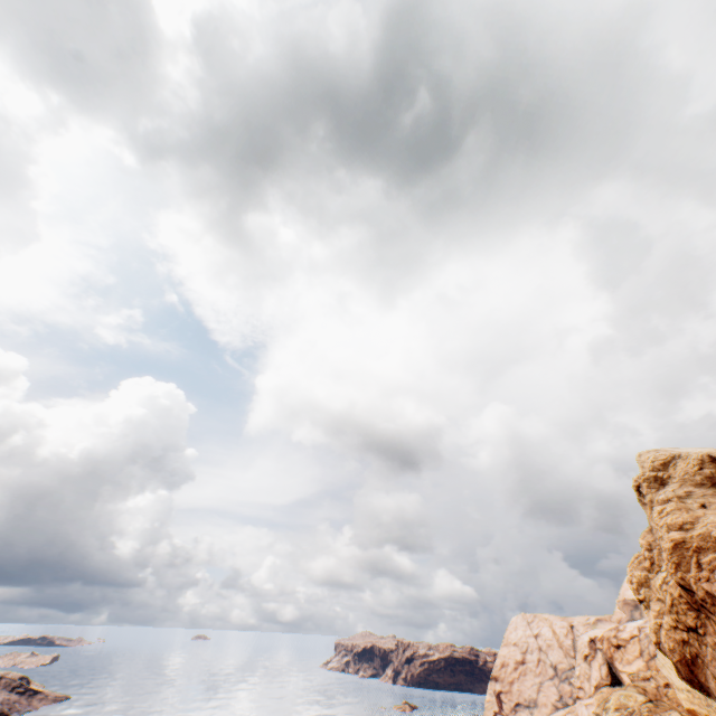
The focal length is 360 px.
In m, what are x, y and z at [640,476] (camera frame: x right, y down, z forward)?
(31.91, 13.33, 40.44)

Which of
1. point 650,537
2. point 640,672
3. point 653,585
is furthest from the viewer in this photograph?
point 640,672

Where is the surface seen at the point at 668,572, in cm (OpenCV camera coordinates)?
(2618, 1807, 3019)

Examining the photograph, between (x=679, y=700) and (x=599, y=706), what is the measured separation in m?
14.4

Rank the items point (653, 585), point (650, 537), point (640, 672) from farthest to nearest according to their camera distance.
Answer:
point (640, 672), point (650, 537), point (653, 585)

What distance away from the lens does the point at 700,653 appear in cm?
2578

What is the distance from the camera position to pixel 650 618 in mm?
30172

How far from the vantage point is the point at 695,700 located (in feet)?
199

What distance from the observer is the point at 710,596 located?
25.1 m

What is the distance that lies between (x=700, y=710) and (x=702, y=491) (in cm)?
5669

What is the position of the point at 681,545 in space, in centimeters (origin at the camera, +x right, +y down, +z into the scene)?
(2488, 1439, 2750)

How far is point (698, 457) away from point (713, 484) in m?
2.88

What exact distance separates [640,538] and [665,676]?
2438 inches

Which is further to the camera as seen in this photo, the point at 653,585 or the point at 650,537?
the point at 650,537

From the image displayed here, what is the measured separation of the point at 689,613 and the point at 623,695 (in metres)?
70.2

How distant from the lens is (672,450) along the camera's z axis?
143 ft

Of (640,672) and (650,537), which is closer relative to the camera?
(650,537)

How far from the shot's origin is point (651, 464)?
40.0 m

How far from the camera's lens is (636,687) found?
7238 centimetres

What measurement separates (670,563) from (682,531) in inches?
114

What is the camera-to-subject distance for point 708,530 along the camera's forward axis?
26.9m

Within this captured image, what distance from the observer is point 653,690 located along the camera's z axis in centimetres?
7094
